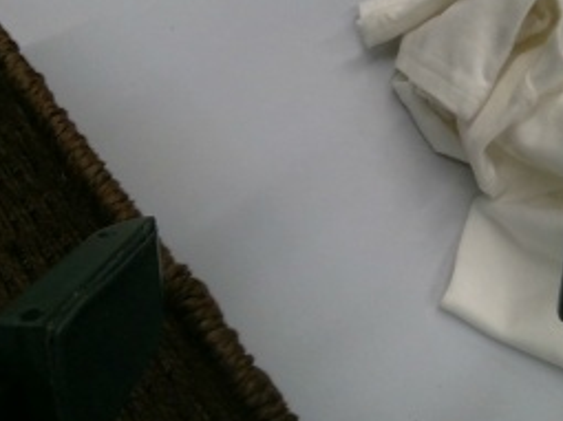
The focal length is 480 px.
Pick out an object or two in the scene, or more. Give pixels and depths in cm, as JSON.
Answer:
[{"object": "cloth", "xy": [546, 135], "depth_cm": 21.0}]

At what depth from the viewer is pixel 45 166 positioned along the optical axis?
0.826 ft

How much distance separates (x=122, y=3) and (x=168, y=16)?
3.2 cm

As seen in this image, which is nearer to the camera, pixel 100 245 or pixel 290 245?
pixel 100 245

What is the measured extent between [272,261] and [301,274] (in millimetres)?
16

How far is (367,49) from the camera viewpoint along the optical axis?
316 millimetres

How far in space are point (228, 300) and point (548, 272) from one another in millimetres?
170

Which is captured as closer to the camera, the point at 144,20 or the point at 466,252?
the point at 466,252

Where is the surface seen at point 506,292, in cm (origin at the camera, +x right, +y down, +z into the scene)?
(11.8, 4.3, 24.3)

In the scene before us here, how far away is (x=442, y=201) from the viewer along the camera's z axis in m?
0.266

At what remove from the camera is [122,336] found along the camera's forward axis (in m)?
0.077

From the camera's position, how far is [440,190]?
0.881 ft

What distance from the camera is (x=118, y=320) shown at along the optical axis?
7.6 cm

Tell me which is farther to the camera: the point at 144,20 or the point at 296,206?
the point at 144,20

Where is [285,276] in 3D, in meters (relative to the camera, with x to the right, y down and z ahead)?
(0.003, 0.033, 0.241)

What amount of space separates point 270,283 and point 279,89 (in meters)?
0.124

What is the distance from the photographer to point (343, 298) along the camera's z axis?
9.33 inches

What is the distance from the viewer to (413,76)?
0.257 meters
